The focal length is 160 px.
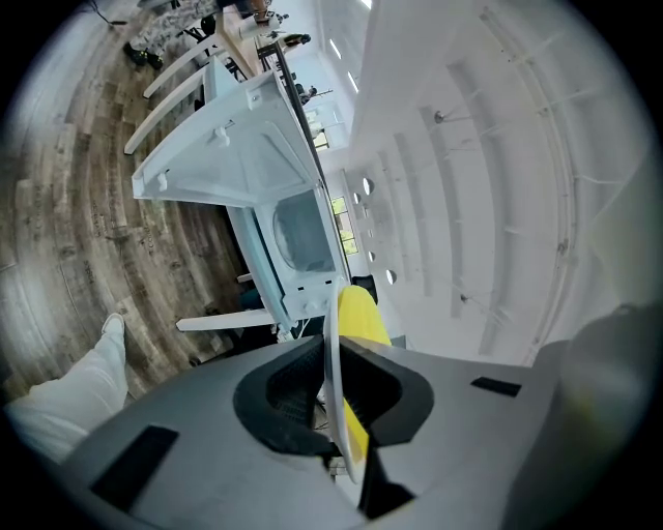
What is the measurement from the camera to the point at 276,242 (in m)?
0.503

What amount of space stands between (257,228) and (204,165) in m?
0.344

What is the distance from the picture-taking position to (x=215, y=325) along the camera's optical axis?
0.599 meters

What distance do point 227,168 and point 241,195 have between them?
0.158 meters

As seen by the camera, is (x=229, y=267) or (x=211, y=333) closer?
(x=211, y=333)

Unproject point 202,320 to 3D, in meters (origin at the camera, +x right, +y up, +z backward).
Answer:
(-0.629, -0.291, -0.623)

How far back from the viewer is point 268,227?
1.589ft

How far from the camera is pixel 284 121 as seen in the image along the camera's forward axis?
5.47 inches

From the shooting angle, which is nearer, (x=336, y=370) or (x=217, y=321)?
(x=336, y=370)

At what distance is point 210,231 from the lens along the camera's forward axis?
1.098 m

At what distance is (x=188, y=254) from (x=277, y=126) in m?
1.150

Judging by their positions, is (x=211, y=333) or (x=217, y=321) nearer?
(x=217, y=321)

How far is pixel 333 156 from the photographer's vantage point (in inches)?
207.45

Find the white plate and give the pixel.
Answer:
(334,414)

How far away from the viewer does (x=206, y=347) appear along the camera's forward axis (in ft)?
2.616

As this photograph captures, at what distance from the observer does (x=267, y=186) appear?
35.0 cm

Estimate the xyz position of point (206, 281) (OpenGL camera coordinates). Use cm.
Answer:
(-89.8, -14.1, -96.9)

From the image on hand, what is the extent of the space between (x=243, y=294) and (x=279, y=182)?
1271mm
